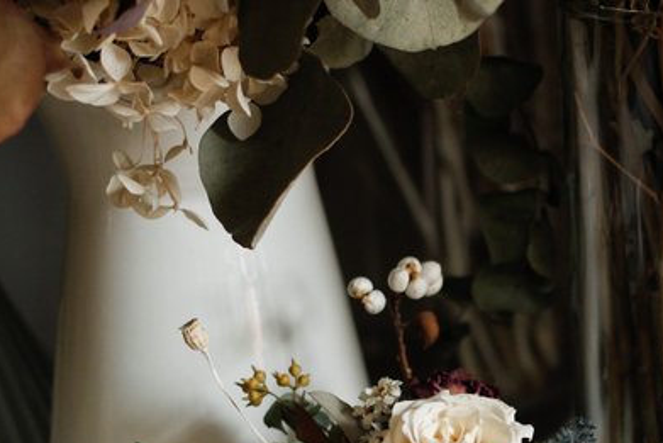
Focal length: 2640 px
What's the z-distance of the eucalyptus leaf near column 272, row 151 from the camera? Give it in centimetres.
approximately 95.1 cm
